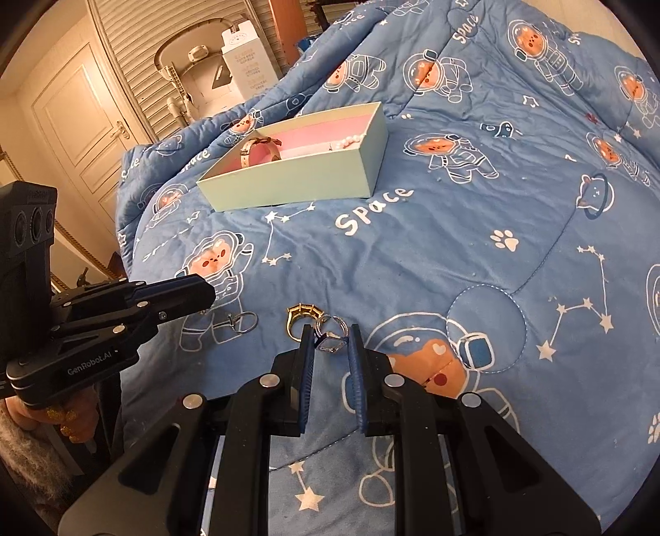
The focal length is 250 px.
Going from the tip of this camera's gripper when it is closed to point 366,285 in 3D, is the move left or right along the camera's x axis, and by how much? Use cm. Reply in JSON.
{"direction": "right", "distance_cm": 2.2}

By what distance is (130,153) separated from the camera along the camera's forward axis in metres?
0.373

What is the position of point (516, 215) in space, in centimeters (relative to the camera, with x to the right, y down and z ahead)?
(14.3, -3.9, 15.3)

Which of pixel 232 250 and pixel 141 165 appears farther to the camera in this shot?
pixel 141 165

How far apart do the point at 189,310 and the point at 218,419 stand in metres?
0.092

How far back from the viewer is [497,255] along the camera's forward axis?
0.461ft

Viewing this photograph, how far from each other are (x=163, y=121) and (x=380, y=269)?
1.637m

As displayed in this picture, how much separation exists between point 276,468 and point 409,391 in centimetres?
8.3

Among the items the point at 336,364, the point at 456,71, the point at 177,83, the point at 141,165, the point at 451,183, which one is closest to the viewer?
the point at 336,364

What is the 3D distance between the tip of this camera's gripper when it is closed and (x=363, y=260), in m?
0.062

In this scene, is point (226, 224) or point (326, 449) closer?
point (326, 449)

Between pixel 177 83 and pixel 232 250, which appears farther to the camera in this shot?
pixel 177 83

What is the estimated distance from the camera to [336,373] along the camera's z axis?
0.412 ft

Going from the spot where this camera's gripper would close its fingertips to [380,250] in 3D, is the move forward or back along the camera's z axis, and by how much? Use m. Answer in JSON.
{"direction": "forward", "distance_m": 0.043}

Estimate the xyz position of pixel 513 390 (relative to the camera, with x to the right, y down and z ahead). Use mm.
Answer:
(91, 62, 89)

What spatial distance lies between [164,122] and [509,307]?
171.7 centimetres

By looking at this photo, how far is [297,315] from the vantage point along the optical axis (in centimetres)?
15.5

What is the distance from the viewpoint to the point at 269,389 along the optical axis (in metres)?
0.074

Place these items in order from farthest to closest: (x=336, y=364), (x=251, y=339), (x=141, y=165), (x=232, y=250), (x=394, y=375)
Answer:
1. (x=141, y=165)
2. (x=232, y=250)
3. (x=251, y=339)
4. (x=336, y=364)
5. (x=394, y=375)

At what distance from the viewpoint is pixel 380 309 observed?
0.144 meters

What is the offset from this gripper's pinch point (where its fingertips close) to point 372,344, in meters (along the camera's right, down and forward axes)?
(0.022, 0.006, 0.002)

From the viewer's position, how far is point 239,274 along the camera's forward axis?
7.72 inches

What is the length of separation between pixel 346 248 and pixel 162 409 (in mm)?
177

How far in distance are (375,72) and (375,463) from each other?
1.462 feet

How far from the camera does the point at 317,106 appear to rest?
0.376 meters

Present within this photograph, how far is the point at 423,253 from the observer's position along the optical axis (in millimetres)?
160

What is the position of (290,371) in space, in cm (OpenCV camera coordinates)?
(-1.4, 3.8, 8.6)
